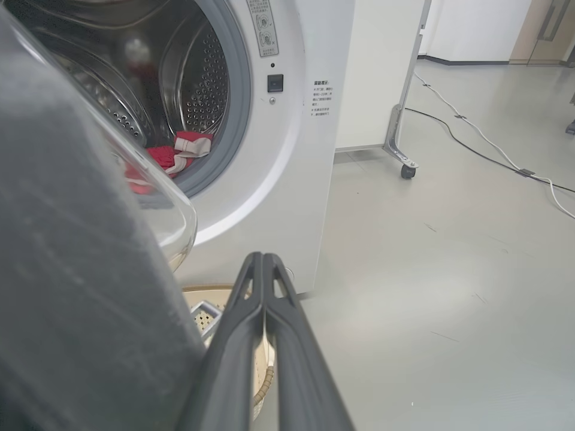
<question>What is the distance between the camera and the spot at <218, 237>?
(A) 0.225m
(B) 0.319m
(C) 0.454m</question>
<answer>C</answer>
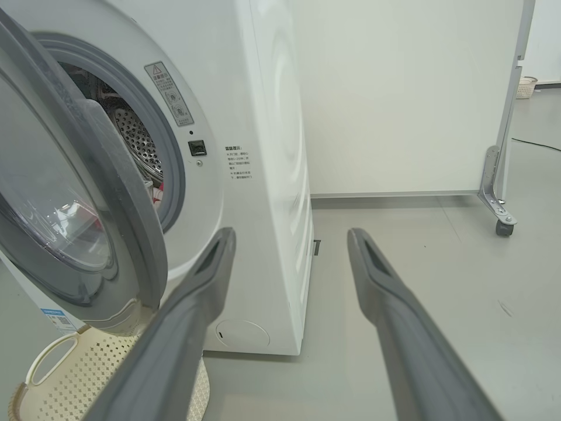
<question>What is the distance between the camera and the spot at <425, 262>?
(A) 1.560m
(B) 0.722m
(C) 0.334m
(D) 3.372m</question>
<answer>B</answer>
